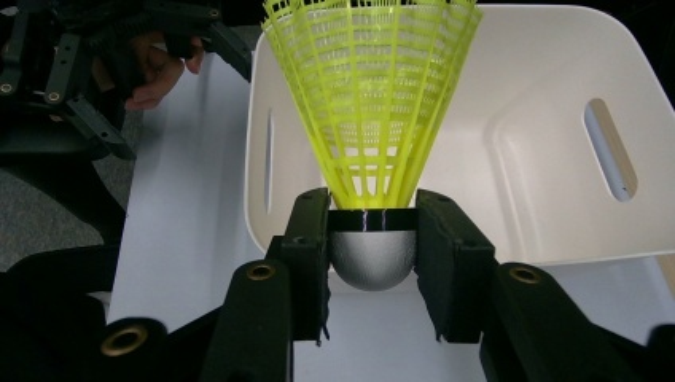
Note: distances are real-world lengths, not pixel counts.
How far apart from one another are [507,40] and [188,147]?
1.042ft

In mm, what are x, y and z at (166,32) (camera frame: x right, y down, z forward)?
(-122, -113, 246)

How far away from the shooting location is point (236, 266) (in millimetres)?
319

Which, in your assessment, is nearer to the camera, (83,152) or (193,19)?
(193,19)

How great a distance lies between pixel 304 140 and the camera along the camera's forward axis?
0.35m

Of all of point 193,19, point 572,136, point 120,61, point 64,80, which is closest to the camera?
point 64,80

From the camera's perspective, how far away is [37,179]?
0.38 m

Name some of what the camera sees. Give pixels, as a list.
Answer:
- yellow mesh skirt (371, 88)

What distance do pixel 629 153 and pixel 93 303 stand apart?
557 millimetres

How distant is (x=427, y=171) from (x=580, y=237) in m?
0.14

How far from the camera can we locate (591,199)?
0.884 feet

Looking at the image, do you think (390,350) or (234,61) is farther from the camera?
(390,350)

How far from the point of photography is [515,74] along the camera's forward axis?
12.22 inches

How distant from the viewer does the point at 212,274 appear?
0.32 meters

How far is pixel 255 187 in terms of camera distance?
19.9cm

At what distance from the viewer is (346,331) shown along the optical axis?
0.30 metres

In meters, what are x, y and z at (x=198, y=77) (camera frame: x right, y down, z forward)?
(-0.160, -0.132, 0.399)

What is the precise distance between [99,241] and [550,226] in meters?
1.16
